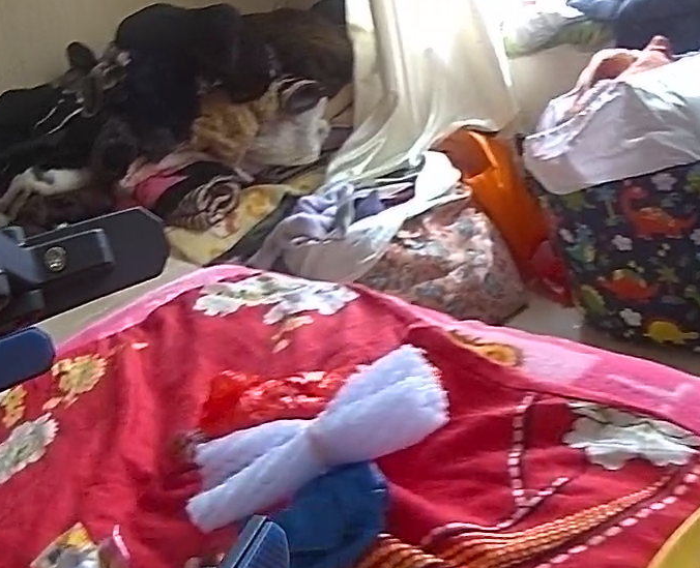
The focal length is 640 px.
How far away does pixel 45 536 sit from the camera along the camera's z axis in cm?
37.8

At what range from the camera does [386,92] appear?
1837 millimetres

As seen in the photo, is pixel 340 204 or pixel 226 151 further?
pixel 226 151

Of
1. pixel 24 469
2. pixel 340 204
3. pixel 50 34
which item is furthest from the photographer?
pixel 50 34

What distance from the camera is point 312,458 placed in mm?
326

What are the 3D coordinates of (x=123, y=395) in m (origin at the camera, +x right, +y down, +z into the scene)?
(-0.214, 0.096, 0.561)

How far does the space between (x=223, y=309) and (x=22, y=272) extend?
0.614m

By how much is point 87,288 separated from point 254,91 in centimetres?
175.2

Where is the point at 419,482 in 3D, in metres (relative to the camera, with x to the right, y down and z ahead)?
(0.039, 0.116, 0.358)

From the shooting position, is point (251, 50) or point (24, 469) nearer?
point (24, 469)

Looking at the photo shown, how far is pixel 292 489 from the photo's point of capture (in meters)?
0.322

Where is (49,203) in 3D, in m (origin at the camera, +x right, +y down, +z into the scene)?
(-0.860, -0.244, 1.649)

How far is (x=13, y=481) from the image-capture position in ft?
1.688

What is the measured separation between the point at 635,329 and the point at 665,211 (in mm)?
306

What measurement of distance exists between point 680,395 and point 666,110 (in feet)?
2.746

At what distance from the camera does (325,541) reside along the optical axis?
0.298 meters

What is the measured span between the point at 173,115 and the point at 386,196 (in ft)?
2.280

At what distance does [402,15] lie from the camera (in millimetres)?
1733

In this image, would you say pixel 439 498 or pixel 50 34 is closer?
pixel 439 498

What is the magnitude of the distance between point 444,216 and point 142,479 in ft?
4.072

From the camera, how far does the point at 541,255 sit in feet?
5.613

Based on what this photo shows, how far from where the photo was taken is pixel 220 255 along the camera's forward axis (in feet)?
5.829

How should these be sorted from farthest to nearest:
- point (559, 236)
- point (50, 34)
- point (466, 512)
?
point (50, 34), point (559, 236), point (466, 512)
